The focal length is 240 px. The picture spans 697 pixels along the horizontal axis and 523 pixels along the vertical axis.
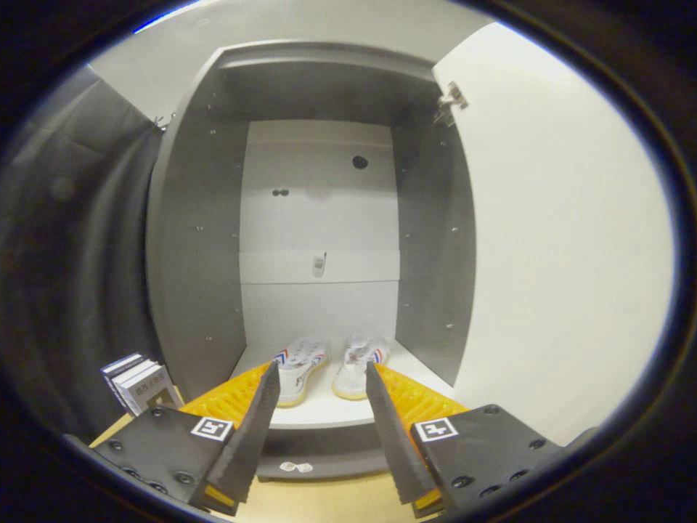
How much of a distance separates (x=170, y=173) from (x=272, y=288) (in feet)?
1.146

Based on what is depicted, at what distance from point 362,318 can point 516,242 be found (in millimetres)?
393

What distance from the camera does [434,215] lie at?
0.380 m

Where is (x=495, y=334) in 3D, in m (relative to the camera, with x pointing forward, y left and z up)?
(0.222, -0.169, -0.092)

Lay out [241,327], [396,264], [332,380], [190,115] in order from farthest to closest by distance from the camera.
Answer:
[396,264]
[241,327]
[332,380]
[190,115]

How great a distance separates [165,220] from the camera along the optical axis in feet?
0.589

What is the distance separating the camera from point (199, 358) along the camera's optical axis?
8.96 inches

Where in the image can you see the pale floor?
(327, 500)

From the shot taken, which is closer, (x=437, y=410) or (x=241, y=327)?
(x=437, y=410)

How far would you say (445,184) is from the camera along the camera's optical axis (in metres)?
0.337

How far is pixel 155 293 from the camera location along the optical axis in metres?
0.169

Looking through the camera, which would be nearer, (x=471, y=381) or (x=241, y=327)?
(x=471, y=381)

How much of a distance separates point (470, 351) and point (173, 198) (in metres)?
0.407

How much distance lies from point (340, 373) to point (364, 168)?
49.2cm

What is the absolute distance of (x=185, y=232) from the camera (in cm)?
22.4

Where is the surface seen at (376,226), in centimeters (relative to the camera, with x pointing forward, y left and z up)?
(52.8, -6.3, 8.9)

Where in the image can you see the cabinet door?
(559, 240)

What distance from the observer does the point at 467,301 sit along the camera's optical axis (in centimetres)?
28.8

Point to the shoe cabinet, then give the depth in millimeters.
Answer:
(196,240), 254 millimeters

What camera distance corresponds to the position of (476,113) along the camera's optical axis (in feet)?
0.694
